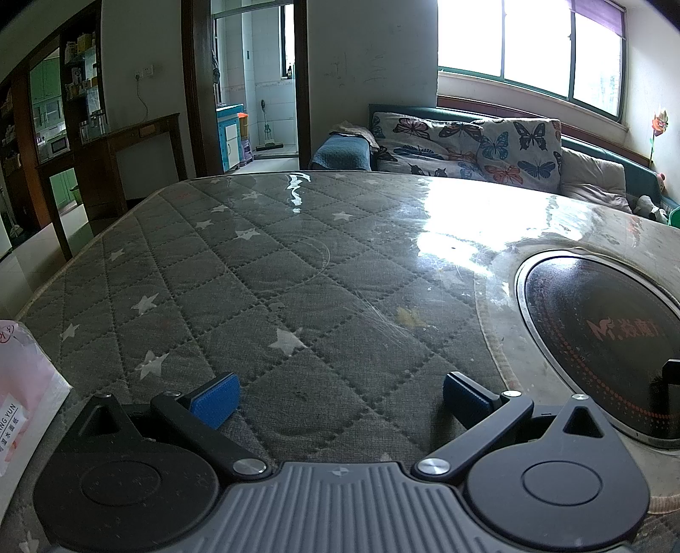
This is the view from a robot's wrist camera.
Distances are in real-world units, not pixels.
The Euclidean distance from the spot at pixel (x=305, y=50) to the spot at pixel (x=432, y=270) measures 1910 mm.
The Euclidean distance from the spot at pixel (x=474, y=129) to the spot at pixel (x=225, y=210) measures 1615 mm.
The Euclidean distance from the spot at pixel (x=540, y=307) to the spot at pixel (x=579, y=244) measures 179 mm.
Out of the spot at pixel (x=432, y=270) and the spot at pixel (x=305, y=50), the one further from the camera is the spot at pixel (x=305, y=50).
The camera depth at the spot at pixel (x=474, y=129) is 1416 mm.
